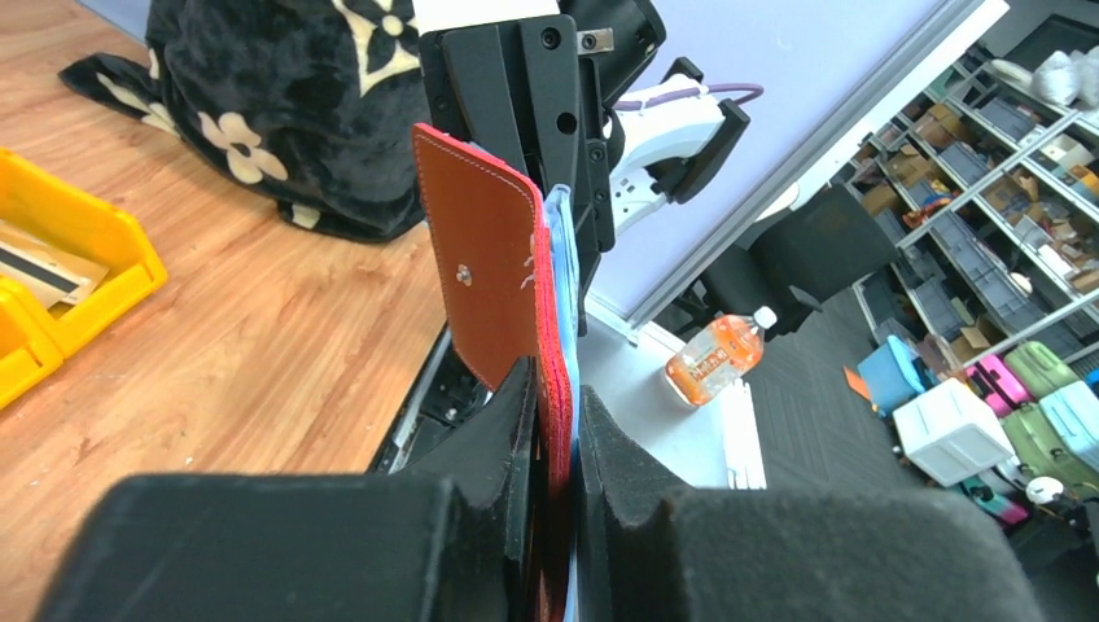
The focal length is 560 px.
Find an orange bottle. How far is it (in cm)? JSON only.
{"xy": [719, 355], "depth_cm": 88.9}
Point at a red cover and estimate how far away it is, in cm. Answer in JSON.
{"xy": [482, 200], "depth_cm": 15.5}
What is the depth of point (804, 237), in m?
2.634
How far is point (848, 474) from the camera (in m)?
2.942
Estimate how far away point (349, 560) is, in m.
0.032
